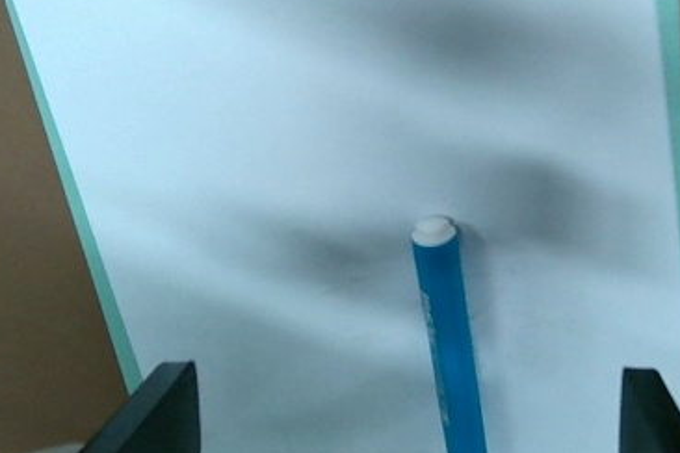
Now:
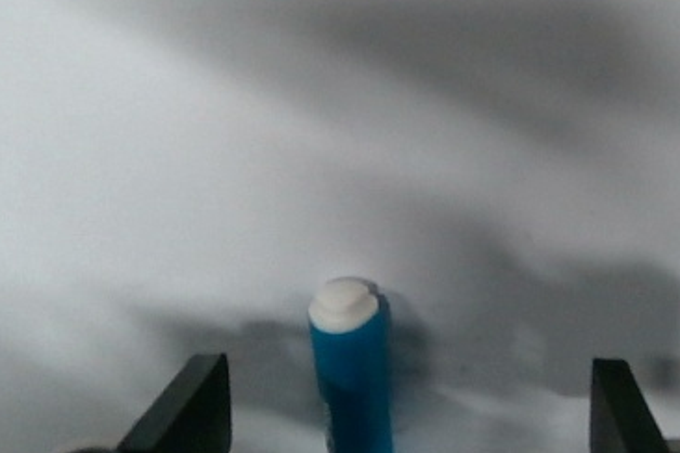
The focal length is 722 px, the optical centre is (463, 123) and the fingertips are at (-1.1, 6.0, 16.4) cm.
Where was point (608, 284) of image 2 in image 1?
[600, 204]
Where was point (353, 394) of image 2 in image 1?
[445, 289]
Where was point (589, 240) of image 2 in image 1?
[586, 175]
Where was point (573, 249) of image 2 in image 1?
[576, 183]
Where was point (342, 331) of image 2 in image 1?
[436, 246]
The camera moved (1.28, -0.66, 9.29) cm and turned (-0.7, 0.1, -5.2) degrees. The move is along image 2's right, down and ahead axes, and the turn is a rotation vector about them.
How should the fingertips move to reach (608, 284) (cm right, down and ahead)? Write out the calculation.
Same point in image 1: (600, 204)
Lens distortion: small
Corrected for the turn = (600, 204) rotated by (0.7, -0.1, 5.2) degrees = (591, 207)
Disparity in y = 207 - 284 = -77 px
Pixels from centre = 207 - 123 = 84 px
Depth = (focal length * move down - pixels from centre * move ahead) / disparity = (722 * (-0.66) - 84 * 9.29) / (-77) = (-476.52 - 780.36) / (-77) = -1256.88 / (-77) = 16.3 cm
Right of the camera = (x - centre x) * depth / focal length = (608 - 463) * 16.3 / 722 = 3.3 cm
Down from the camera = (y - centre y) * depth / focal length = (284 - 123) * 16.3 / 722 = 3.6 cm
From the fingertips = (right, down, depth) - fingertips = (3.3, 3.6, 16.3) - (-1.1, 6.0, 16.4) = (4.4, -2.4, -0.1) cm
Between the fingers? no
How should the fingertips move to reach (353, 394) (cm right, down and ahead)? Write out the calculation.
Same point in image 1: (445, 289)
Lens distortion: small
Corrected for the turn = (445, 289) rotated by (0.7, -0.1, 5.2) degrees = (429, 277)
Disparity in y = 277 - 394 = -117 px
Pixels from centre = 277 - 123 = 154 px
Depth = (focal length * move down - pixels from centre * move ahead) / disparity = (722 * (-0.66) - 154 * 9.29) / (-117) = (-476.52 - 1430.66) / (-117) = -1907.18 / (-117) = 16.3 cm
Right of the camera = (x - centre x) * depth / focal length = (353 - 463) * 16.3 / 722 = -2.5 cm
Down from the camera = (y - centre y) * depth / focal length = (394 - 123) * 16.3 / 722 = 6.1 cm
From the fingertips = (right, down, depth) - fingertips = (-2.5, 6.1, 16.3) - (-1.1, 6.0, 16.4) = (-1.4, 0.1, -0.1) cm
Between the fingers? yes
